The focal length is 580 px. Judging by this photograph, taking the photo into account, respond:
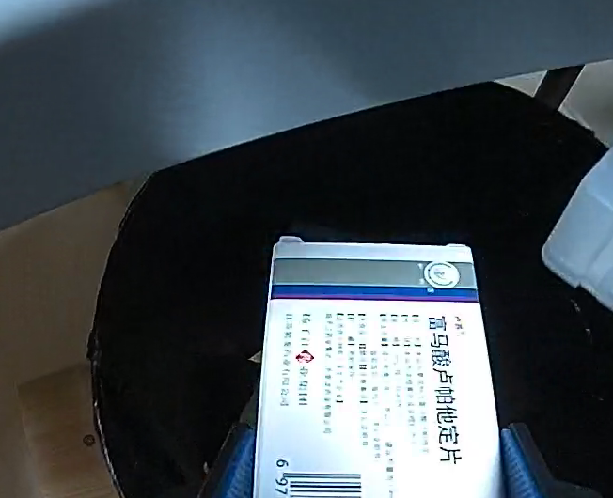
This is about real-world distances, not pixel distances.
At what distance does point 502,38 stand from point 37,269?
0.770 metres

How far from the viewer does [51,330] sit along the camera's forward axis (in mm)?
706

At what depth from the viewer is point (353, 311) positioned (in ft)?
0.379

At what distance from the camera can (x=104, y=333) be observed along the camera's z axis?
0.553 ft

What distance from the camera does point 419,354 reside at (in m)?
0.109

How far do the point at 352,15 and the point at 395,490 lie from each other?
0.250ft

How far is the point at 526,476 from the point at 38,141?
9.1 centimetres

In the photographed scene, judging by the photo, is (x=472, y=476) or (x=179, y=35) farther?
(x=472, y=476)

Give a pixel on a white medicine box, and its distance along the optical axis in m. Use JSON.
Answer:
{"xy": [378, 443], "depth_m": 0.097}

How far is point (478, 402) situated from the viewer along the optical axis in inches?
4.05

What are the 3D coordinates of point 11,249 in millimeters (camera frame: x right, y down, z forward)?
(-425, -8, 754)

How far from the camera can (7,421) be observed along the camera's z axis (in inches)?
25.56

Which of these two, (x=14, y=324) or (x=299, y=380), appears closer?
(x=299, y=380)

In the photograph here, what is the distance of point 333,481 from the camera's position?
0.305ft

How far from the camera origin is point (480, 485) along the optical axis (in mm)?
92

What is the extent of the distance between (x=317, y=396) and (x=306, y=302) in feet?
0.071

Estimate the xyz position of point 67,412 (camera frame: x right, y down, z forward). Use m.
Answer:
(-0.184, 0.118, 0.399)

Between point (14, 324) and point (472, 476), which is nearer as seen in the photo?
point (472, 476)
